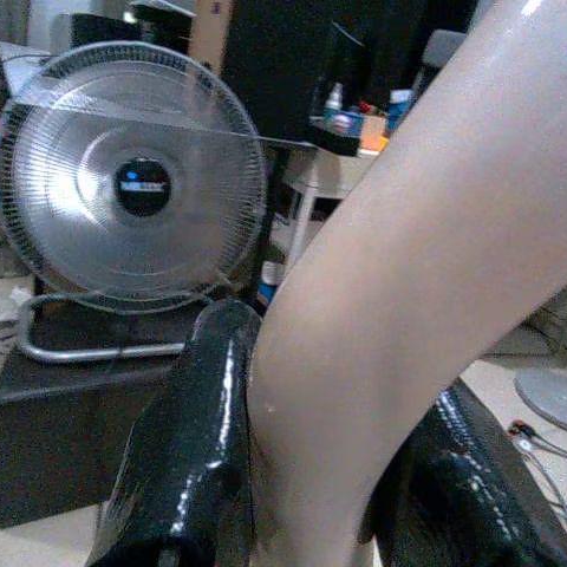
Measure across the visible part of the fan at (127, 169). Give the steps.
Physical size ≈ 45.8 cm
Edges: (105, 43), (152, 312)
Apparent size = sqrt((152 - 105)^2 + (312 - 43)^2) = 273 px
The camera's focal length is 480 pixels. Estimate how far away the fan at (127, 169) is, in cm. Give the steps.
Depth = focal length * physical size / apparent size = 480 * 45.8 / 273 = 80.5 cm
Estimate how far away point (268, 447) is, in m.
0.063
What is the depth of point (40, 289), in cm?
105.5
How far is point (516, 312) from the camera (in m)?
0.065
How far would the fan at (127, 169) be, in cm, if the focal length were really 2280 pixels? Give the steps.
Depth = focal length * physical size / apparent size = 2280 * 45.8 / 273 = 382.5 cm
